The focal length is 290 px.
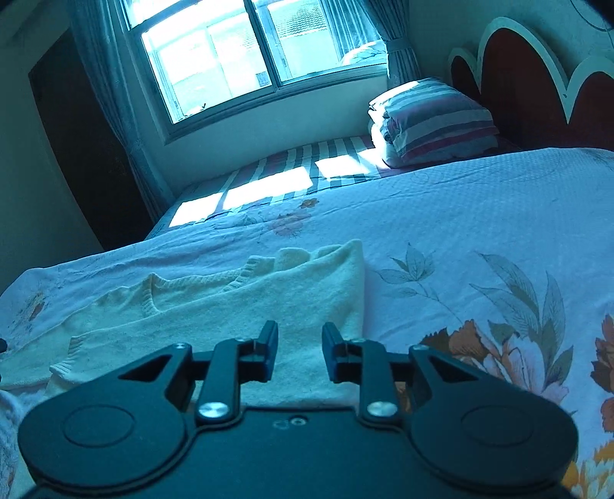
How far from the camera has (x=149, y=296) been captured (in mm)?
340

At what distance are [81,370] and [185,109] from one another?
202.6cm

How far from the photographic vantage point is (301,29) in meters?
1.854

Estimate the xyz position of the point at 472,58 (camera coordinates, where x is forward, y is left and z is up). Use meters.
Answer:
(1.023, -0.915, 1.082)

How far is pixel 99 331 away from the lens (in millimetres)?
312

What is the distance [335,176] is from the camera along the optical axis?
124.0 centimetres

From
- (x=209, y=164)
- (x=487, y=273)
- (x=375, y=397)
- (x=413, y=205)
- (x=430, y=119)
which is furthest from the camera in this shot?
(x=209, y=164)

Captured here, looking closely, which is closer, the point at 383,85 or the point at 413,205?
the point at 413,205

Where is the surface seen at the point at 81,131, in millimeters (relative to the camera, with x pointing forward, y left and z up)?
(1663, 1794, 1074)

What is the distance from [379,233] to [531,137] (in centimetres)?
115.3

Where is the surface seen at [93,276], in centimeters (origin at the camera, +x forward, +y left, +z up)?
(46.8, 41.5, -2.8)

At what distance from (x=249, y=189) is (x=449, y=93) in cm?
109.8

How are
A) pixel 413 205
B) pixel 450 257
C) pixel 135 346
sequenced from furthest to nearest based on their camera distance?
pixel 413 205 > pixel 135 346 > pixel 450 257

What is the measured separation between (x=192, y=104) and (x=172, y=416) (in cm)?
218.2

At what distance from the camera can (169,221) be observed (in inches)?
56.80

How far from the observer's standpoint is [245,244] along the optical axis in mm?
375

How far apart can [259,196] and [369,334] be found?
117.4 centimetres

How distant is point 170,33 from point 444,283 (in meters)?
2.264

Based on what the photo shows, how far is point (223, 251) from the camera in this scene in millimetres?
379

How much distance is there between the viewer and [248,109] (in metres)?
1.669

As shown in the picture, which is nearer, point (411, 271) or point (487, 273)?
point (487, 273)

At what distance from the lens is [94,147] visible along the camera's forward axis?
175.5 cm

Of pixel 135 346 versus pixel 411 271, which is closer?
pixel 411 271
